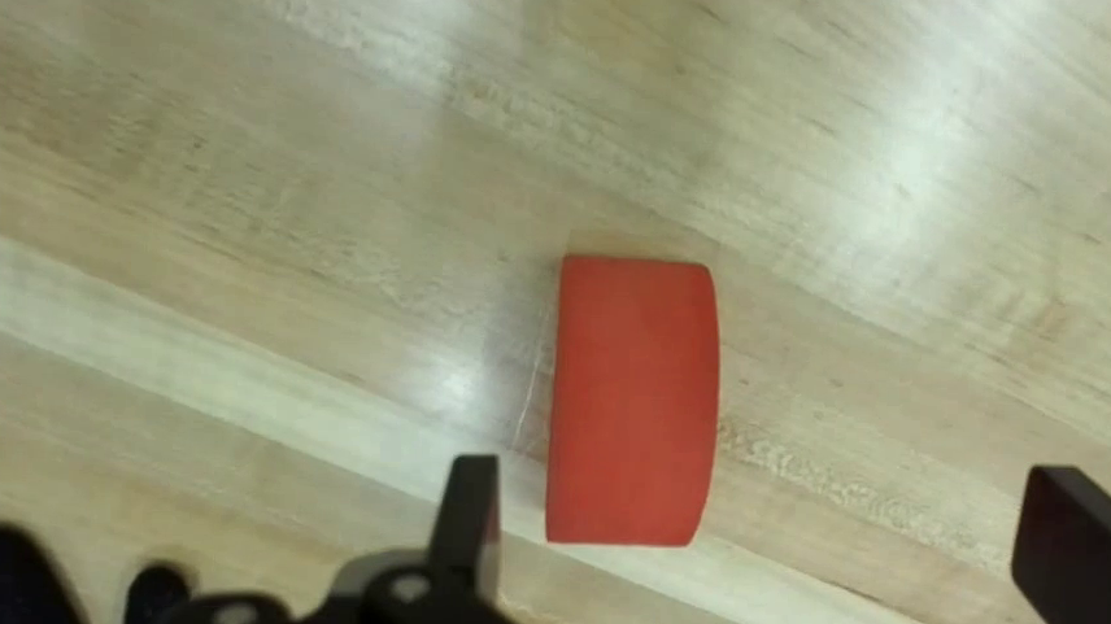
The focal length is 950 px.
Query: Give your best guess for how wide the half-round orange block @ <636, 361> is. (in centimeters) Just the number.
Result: 3.5
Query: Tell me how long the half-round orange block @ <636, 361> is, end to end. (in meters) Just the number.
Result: 0.067
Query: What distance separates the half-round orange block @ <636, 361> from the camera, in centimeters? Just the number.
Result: 20.6
